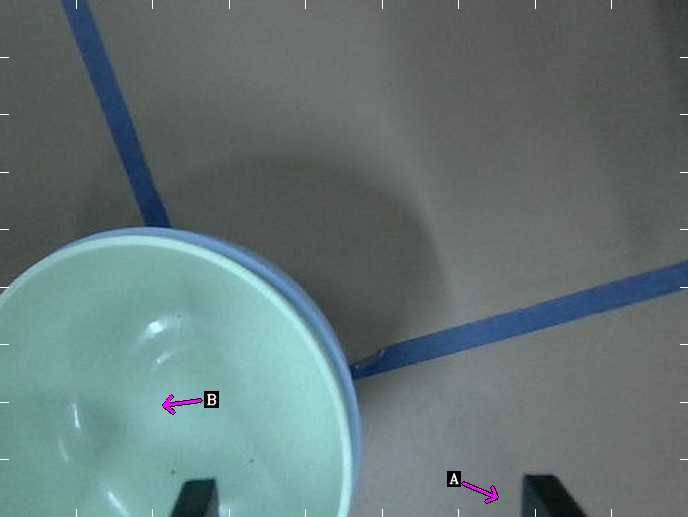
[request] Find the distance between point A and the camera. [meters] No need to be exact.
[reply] 0.27 m
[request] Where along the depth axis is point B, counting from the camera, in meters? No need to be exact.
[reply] 0.27 m
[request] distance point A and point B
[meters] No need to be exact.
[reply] 0.14 m
